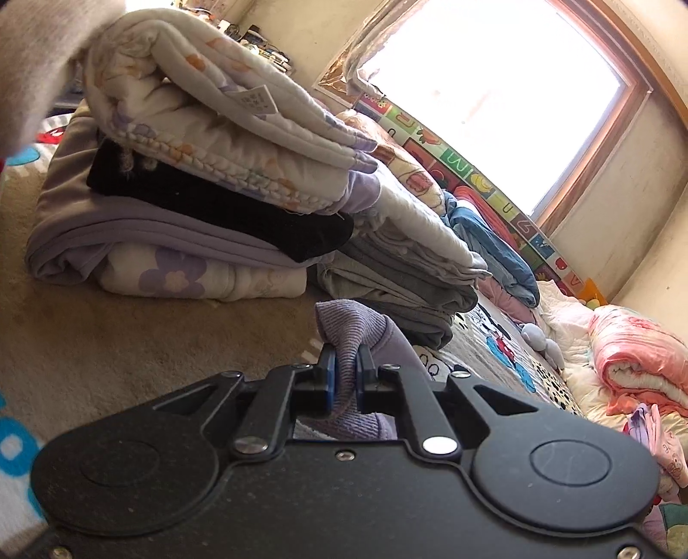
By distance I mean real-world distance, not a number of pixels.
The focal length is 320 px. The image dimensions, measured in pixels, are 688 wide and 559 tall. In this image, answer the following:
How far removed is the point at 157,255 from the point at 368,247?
0.770 ft

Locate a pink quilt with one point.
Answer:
(637, 357)

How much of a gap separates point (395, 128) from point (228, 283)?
149.6 centimetres

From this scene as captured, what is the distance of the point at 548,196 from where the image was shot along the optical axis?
1573 mm

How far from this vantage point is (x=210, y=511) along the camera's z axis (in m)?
0.040

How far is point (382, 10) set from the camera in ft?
3.924

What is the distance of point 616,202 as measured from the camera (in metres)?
1.398

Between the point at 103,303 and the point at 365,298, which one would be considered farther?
the point at 365,298

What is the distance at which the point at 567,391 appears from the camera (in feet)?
2.896

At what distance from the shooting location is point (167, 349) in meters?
0.180

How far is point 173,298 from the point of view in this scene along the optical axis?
0.217 m

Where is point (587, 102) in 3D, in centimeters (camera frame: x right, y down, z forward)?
(147.6, -106.7, 131.4)

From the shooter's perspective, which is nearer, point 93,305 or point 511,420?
point 511,420

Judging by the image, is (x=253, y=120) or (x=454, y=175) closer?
(x=253, y=120)

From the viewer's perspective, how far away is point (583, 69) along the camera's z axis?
124.2 cm

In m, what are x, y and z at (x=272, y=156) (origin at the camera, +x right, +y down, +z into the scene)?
(-0.049, -0.081, 0.201)

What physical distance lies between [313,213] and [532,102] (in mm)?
1845

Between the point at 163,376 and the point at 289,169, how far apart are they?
158 mm
